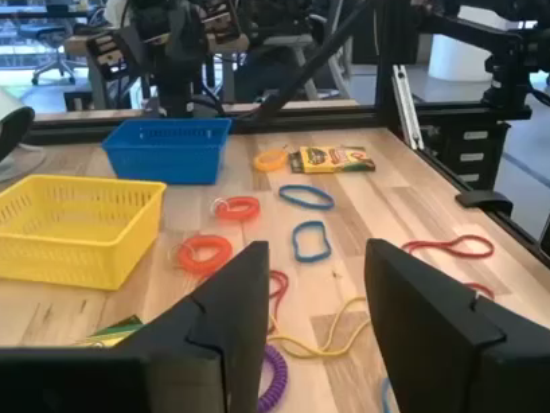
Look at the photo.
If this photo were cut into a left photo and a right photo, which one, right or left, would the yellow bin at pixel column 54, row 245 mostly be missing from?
right

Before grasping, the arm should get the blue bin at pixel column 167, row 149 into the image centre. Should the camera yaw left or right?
left

